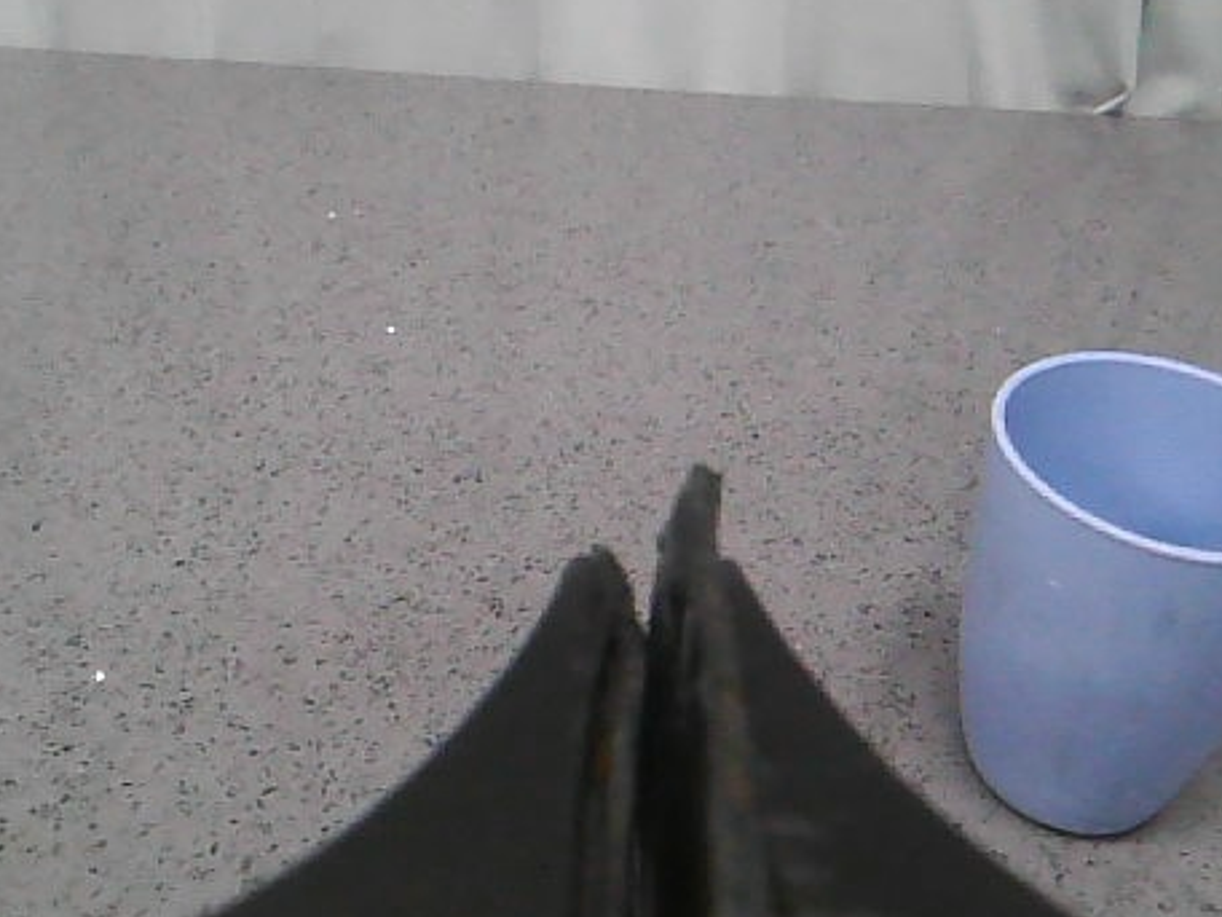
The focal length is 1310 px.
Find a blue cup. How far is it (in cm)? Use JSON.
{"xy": [1121, 652], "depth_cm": 28.8}
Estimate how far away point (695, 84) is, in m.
0.762
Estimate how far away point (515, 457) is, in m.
0.454
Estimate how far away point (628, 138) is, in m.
0.693
